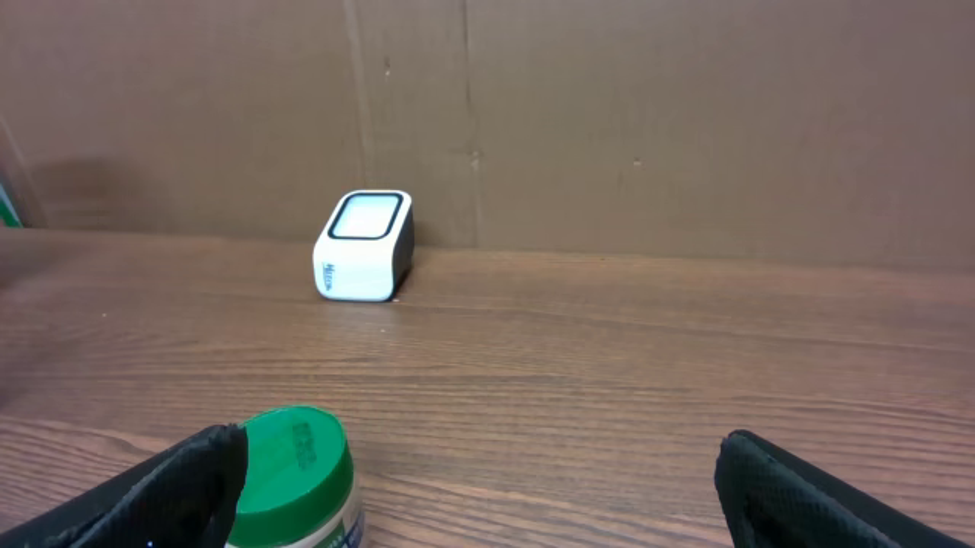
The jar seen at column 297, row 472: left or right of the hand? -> left
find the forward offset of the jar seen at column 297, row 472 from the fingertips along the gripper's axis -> ~9.2 cm
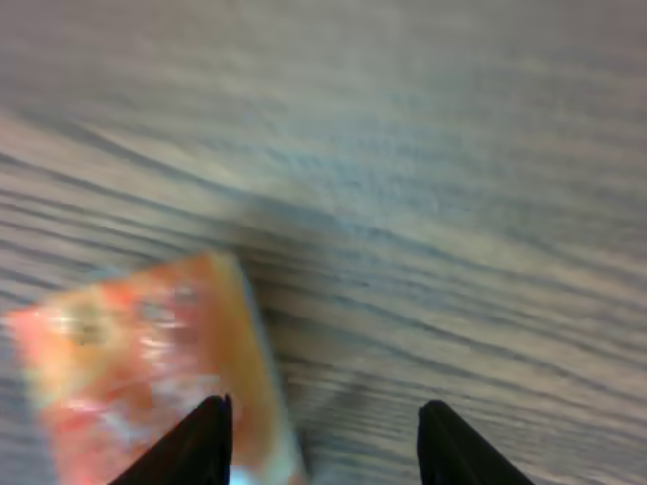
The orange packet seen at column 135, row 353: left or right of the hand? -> left
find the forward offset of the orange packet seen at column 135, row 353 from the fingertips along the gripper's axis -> ~1.2 cm
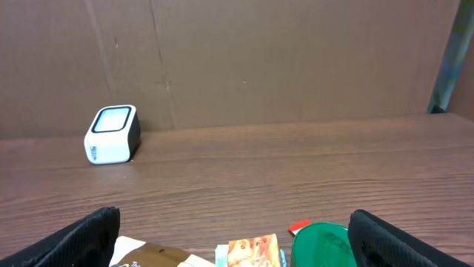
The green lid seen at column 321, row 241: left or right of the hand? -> right
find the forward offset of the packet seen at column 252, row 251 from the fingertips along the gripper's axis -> ~9.2 cm
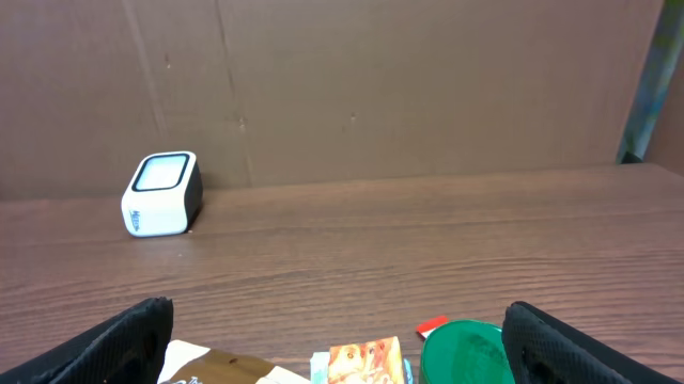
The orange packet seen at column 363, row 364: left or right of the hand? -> right
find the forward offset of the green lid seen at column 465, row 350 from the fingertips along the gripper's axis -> ~7.1 cm
